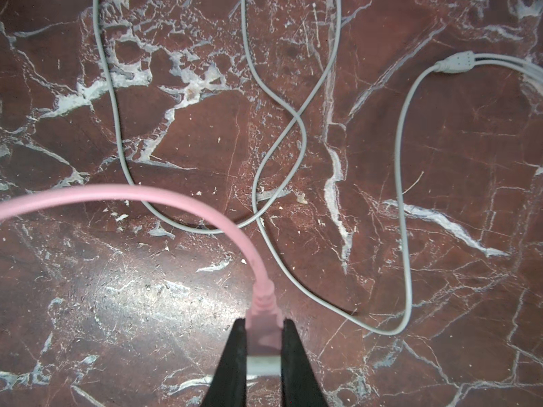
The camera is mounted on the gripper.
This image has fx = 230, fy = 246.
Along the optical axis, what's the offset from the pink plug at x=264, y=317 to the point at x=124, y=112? 121 millimeters
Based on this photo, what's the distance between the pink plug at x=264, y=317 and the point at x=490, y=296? 265 millimeters
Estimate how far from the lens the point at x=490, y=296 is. 234 millimeters
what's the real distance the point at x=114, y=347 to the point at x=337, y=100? 314 millimeters
